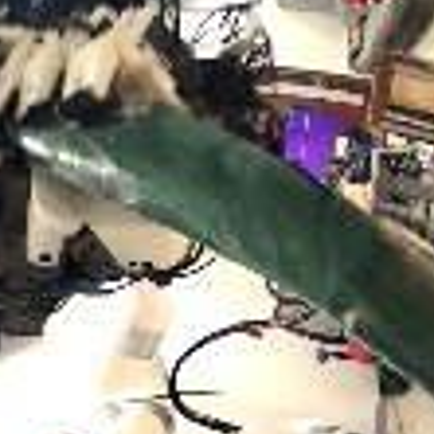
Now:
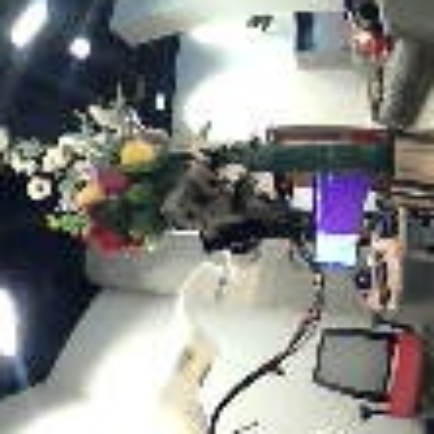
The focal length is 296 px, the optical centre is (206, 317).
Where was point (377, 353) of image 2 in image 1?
hidden
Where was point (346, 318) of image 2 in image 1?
hidden
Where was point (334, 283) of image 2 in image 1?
hidden
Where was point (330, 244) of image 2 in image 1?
hidden
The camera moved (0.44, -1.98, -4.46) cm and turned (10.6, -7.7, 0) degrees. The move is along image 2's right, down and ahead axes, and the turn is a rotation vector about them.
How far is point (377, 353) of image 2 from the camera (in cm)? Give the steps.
In image 1: hidden, so can't triangulate
Depth by eye ≈ 179.7 cm
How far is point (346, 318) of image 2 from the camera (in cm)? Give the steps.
In image 1: hidden, so can't triangulate
Depth by eye ≈ 252.1 cm
